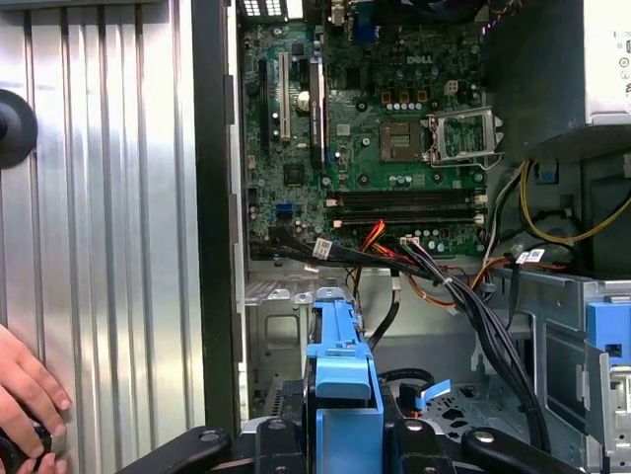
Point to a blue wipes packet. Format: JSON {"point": null}
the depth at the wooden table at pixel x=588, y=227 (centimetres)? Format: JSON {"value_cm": null}
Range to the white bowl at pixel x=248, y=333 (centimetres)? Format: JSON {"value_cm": null}
